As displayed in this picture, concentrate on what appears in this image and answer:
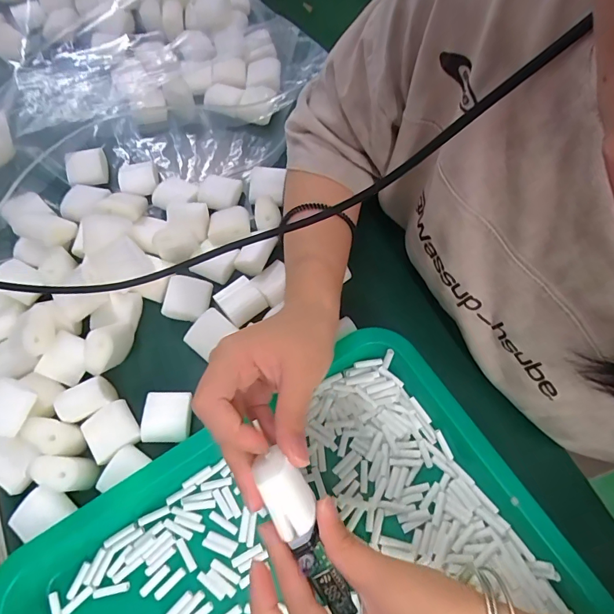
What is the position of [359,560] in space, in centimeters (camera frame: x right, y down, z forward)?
(2.5, 12.3, 20.0)

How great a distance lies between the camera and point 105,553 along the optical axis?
11.29 inches

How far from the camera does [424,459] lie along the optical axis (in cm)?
30.8

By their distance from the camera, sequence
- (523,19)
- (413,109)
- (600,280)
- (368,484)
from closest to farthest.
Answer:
1. (523,19)
2. (600,280)
3. (413,109)
4. (368,484)

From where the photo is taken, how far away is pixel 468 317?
0.30 metres

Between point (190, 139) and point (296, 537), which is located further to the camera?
point (190, 139)

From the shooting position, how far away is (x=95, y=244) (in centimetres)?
34.3

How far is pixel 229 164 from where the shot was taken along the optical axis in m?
0.42

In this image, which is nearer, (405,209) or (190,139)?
(405,209)

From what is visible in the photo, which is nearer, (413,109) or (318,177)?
(413,109)

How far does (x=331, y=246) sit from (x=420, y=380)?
12.2 cm

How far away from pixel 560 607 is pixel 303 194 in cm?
33.6

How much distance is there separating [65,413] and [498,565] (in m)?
0.32

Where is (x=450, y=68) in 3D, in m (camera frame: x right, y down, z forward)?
(0.079, -0.131, 0.228)

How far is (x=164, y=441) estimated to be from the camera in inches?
12.27

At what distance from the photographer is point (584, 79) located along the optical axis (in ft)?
0.59

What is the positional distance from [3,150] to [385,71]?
15.29 inches

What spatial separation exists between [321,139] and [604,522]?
0.36 m

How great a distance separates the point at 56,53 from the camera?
16.12 inches

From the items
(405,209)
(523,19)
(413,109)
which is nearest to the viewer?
(523,19)

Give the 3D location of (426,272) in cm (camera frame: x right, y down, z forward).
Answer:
(9.2, -2.7, 32.0)

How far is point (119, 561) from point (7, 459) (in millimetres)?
108

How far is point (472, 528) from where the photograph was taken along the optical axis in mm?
287
